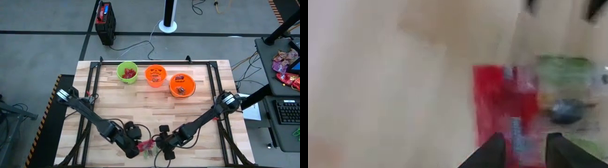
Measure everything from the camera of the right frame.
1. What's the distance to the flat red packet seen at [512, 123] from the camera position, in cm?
Depth: 22.5cm.
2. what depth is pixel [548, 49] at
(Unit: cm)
Approximately 24.7cm.
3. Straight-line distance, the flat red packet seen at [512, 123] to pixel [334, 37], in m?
0.145m or so.
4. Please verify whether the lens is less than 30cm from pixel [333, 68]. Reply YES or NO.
YES.
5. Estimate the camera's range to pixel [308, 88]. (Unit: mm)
222mm, roughly.
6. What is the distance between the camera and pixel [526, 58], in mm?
Somewhere near 243mm.
